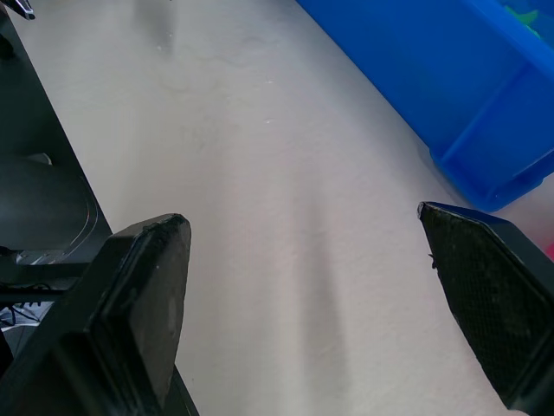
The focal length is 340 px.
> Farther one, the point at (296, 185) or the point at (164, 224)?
point at (296, 185)
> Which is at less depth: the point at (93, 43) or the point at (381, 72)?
point at (381, 72)
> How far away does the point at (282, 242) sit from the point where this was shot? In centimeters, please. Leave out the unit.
19.1
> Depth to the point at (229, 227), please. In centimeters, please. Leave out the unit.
19.3
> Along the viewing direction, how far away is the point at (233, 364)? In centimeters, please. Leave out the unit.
16.1
